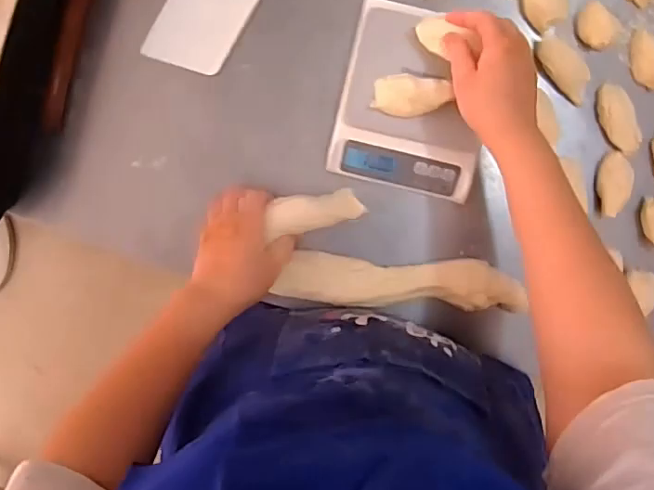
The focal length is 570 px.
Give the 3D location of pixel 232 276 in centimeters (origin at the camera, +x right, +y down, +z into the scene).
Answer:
(-8.4, 2.8, 50.5)

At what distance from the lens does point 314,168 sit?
1.929 feet

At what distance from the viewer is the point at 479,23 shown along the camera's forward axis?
0.469 metres

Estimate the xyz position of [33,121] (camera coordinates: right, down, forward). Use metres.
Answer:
(-0.331, -0.135, 0.570)

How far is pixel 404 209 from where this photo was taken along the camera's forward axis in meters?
0.595

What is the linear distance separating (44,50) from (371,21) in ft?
1.182

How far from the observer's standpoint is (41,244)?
136.4 centimetres

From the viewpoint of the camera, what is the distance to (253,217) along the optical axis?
0.548 m

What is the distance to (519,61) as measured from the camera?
1.495 ft

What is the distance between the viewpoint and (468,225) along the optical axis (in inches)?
23.73

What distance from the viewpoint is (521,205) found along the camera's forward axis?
43.3cm

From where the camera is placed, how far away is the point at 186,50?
57.3 centimetres

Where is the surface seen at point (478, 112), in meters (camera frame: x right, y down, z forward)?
(0.129, -0.111, 0.460)
